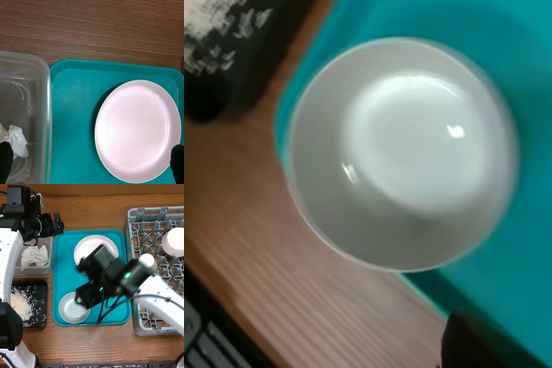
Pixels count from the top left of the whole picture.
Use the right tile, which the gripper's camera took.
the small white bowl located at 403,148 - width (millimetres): 123
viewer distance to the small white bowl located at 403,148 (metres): 0.267
